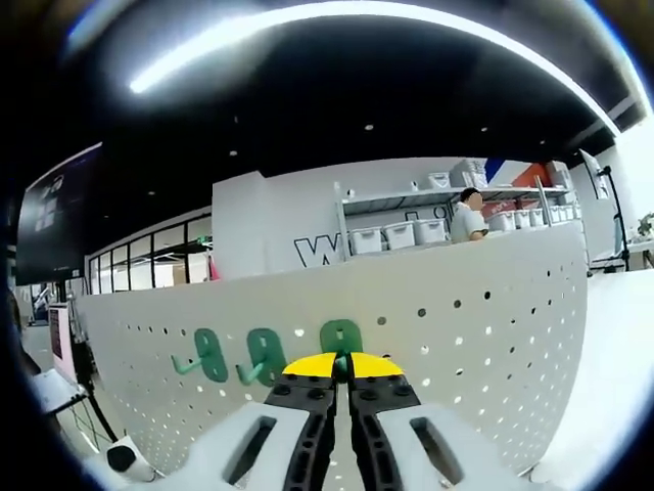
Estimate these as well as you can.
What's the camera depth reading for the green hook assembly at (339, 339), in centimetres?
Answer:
12
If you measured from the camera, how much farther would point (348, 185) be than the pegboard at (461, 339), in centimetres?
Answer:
260
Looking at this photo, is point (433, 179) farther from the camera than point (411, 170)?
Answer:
No
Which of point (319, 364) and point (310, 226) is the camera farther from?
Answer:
point (310, 226)
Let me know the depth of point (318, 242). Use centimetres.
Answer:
262
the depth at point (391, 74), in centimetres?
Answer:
154
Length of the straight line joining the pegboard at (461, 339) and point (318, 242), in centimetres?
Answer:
253
